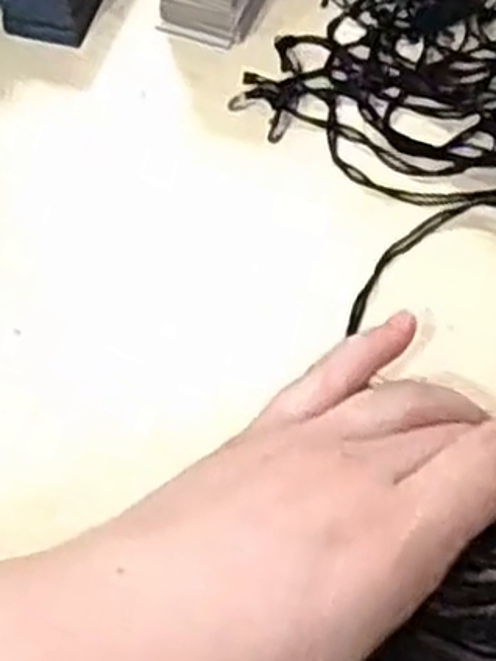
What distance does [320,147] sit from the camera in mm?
376

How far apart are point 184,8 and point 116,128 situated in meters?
0.051

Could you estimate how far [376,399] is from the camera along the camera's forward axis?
0.940 ft

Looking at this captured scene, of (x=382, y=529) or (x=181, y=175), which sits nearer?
(x=382, y=529)

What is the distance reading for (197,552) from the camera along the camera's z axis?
0.808 ft

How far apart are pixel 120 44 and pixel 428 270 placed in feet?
0.507

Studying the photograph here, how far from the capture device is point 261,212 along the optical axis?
0.371m

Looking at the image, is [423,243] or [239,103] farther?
[239,103]

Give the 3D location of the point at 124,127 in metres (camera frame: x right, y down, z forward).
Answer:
(-0.046, -0.076, 0.392)

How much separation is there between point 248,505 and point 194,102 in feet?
0.626

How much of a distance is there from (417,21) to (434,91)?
0.033m

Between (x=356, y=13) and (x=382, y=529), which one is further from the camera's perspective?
(x=356, y=13)

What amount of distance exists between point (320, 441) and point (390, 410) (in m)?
0.023

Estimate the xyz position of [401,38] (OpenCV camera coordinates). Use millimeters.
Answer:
(58, -109, 392)

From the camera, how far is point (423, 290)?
0.347 m

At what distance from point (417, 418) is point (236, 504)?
0.183 ft

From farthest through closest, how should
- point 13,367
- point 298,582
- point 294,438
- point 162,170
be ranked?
point 162,170
point 13,367
point 294,438
point 298,582

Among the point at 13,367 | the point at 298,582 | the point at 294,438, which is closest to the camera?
the point at 298,582

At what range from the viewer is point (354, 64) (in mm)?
389

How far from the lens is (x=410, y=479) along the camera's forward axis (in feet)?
0.828

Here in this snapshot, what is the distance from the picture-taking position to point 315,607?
239 millimetres

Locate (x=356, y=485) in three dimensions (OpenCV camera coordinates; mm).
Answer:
(26, 37, 252)

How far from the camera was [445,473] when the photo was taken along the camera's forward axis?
252 mm
